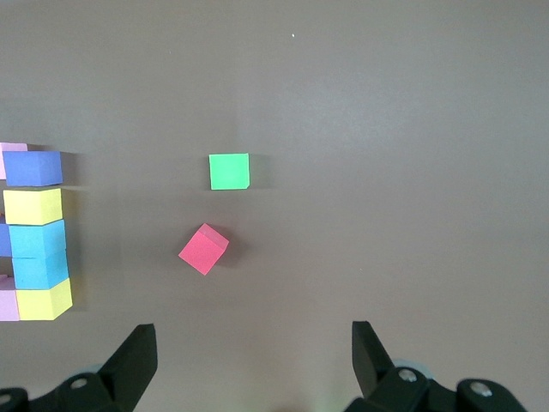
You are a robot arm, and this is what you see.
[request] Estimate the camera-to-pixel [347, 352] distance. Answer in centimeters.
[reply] 68.4 cm.
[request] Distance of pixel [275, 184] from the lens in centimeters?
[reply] 62.5 cm.
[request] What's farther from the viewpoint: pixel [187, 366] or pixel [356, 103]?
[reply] Pixel [187, 366].
